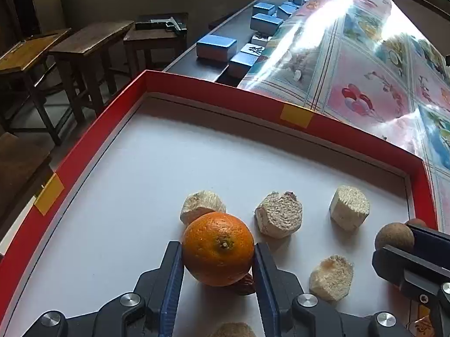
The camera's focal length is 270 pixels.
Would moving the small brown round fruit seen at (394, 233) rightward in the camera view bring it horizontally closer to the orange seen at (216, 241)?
no
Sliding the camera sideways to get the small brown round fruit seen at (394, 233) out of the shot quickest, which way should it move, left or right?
left
